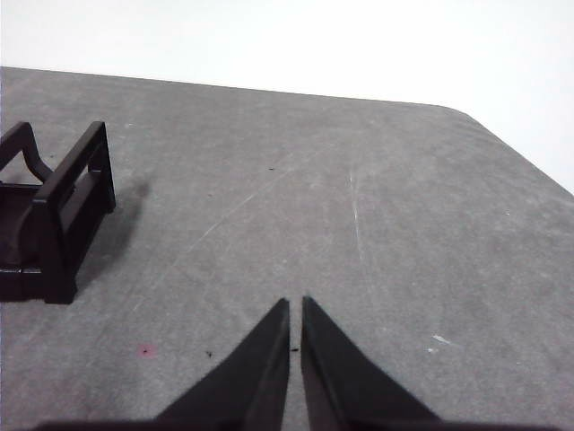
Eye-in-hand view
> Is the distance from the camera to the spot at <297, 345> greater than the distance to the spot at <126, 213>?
No.
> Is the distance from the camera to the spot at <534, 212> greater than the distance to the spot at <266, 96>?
No.
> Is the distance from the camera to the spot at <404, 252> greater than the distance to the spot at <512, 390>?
Yes.
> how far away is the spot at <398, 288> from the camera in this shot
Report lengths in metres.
0.316 m.
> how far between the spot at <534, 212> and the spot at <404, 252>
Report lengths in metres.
0.198 m.
